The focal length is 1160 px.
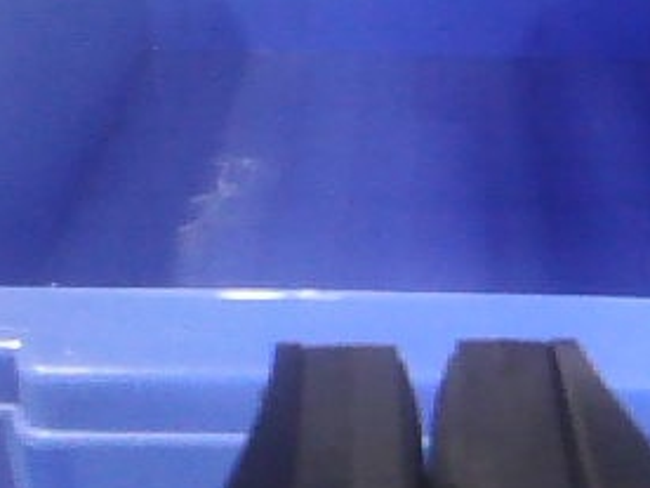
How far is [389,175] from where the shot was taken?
54.2cm

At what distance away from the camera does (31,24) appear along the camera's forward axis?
474mm

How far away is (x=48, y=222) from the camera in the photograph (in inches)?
19.45

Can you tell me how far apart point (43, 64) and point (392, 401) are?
407 millimetres

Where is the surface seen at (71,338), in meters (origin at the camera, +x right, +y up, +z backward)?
(-0.041, -0.015, -0.201)

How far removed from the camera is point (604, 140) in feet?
1.852

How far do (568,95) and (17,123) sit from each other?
285 millimetres

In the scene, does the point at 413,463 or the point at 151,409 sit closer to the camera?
the point at 413,463

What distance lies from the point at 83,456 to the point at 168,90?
421mm

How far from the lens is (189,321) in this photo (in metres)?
0.202

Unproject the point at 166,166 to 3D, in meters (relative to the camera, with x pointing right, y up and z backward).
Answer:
(-0.074, 0.037, -0.554)

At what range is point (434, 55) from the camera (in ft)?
2.110

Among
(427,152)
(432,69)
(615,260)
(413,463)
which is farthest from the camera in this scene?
(432,69)

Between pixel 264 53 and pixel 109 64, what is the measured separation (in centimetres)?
10.4

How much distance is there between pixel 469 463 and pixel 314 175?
0.449 m

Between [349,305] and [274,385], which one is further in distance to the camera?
[349,305]

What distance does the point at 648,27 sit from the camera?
24.67 inches

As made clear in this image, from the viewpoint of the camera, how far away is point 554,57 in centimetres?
64.0

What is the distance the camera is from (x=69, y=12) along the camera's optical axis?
51.8cm

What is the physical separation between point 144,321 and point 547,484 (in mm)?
118

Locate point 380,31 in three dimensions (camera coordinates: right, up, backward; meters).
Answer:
(0.031, 0.118, -0.643)

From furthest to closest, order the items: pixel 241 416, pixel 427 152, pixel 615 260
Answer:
pixel 427 152
pixel 615 260
pixel 241 416
